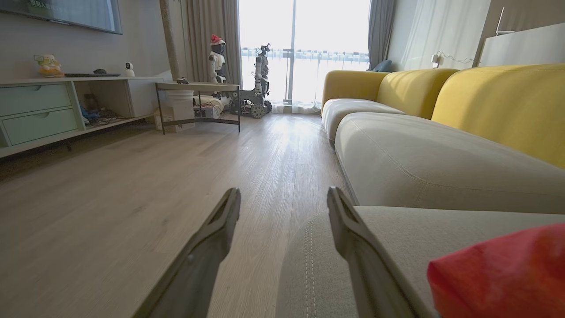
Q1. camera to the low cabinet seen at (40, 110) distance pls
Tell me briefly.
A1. Somewhere near 3.9 ft.

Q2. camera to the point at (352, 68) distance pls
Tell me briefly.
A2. Somewhere near 11.7 ft.

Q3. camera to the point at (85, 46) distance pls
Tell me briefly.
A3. Somewhere near 5.7 ft.

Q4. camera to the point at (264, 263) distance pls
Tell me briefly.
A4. Somewhere near 2.2 ft.

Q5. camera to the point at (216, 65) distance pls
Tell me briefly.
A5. Somewhere near 10.0 ft.

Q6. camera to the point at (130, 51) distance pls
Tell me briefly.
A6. Somewhere near 7.3 ft.

